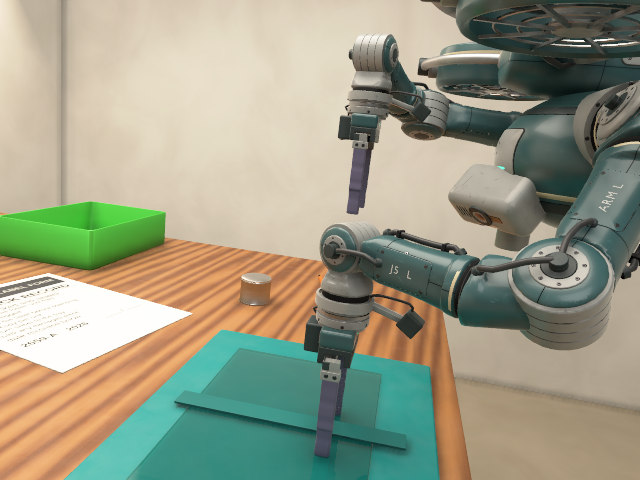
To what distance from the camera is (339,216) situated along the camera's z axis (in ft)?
8.184

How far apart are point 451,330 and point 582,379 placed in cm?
66.9

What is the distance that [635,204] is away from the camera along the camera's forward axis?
44.4cm

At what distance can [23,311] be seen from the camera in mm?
890

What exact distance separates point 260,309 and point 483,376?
1835mm

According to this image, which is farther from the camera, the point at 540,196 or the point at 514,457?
the point at 514,457

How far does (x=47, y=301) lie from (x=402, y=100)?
2.516 feet

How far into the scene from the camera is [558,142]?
63.0 cm

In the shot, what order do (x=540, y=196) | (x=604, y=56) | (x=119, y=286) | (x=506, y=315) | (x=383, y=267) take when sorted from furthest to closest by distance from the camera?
(x=119, y=286)
(x=540, y=196)
(x=604, y=56)
(x=383, y=267)
(x=506, y=315)

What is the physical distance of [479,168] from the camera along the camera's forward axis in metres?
0.756

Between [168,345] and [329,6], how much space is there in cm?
199.7

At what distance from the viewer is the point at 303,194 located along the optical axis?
2.509 meters

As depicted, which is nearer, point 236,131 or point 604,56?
point 604,56

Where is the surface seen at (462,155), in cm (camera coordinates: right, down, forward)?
(67.9, -40.2, 233.0)

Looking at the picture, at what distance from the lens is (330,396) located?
1.789 ft

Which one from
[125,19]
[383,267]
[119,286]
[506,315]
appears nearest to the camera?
[506,315]

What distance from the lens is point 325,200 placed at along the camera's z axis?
249.3 centimetres

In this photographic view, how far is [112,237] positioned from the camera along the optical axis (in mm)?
1229

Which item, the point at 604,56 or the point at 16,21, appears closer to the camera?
the point at 604,56

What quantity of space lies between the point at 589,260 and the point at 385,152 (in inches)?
80.27

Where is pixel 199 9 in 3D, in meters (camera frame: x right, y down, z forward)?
(-0.601, -1.150, 2.440)

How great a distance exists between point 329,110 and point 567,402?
1.848 m

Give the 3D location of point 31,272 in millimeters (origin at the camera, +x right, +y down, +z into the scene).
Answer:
(-657, 74, 1114)
